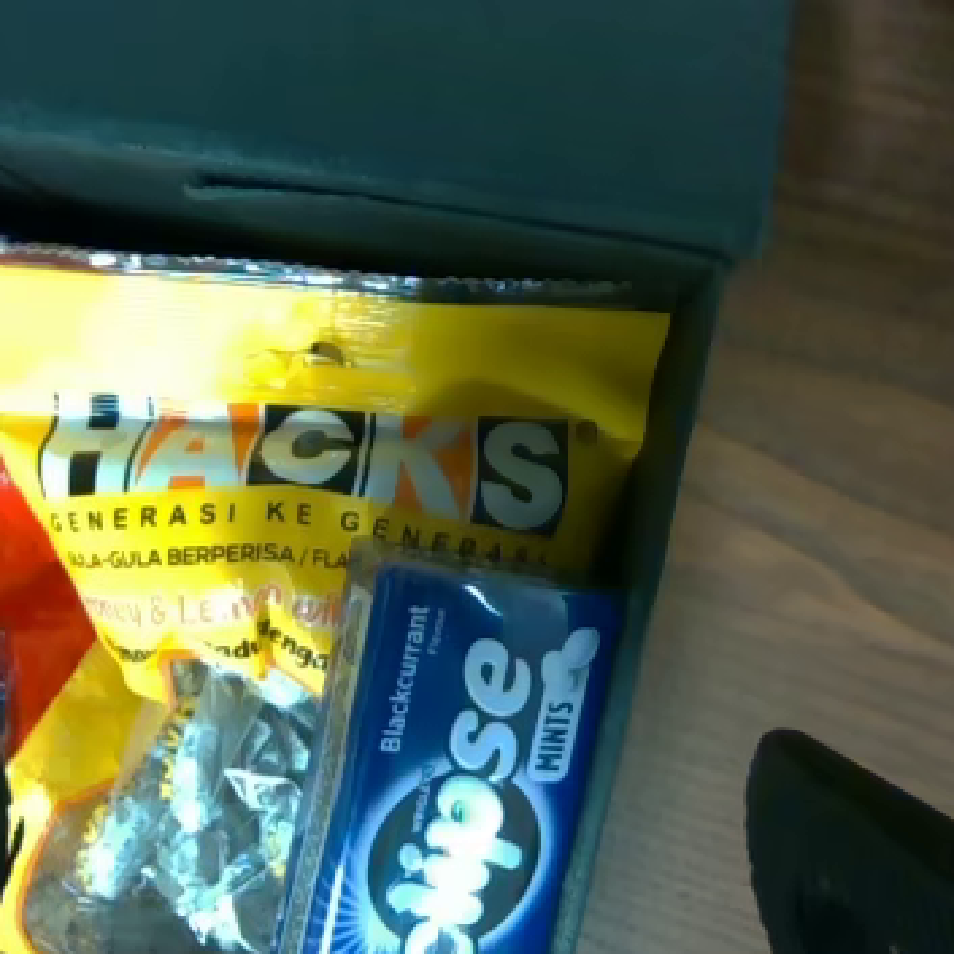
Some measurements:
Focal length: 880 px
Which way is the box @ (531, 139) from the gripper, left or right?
Right
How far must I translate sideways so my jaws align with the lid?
Right by 2.9cm
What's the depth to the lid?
Around 11.9cm
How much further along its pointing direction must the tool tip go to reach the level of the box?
Around 5.5cm
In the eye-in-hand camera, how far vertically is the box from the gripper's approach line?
Up by 6.4cm
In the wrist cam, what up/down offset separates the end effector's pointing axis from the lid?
Up by 6.8cm
